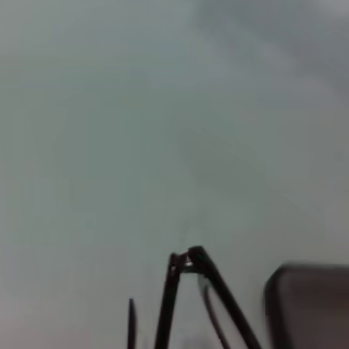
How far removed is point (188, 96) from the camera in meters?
0.299

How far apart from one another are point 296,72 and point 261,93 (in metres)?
0.027

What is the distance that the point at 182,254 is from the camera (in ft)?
0.851

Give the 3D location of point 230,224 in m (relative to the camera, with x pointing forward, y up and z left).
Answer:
(0.273, -0.021, -0.023)

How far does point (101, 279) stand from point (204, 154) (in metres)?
0.076

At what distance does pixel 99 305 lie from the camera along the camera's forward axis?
0.238 meters

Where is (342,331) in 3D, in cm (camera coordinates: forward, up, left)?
(26.1, -6.0, -6.5)

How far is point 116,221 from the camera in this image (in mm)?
257

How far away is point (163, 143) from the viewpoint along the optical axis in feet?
0.925

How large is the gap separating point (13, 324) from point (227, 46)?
171 millimetres

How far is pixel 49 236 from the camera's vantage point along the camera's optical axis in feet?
0.803

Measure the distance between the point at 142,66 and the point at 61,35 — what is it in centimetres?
3.9

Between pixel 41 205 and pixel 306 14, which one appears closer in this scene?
pixel 41 205

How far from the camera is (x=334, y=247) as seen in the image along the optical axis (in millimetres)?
285

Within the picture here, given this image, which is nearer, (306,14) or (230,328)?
(230,328)

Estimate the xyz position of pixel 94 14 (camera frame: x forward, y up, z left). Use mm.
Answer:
(303, 76, 38)

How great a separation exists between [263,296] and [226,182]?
0.166 feet

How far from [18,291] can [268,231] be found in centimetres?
10.7

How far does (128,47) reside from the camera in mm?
301

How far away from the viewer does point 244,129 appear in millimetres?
300
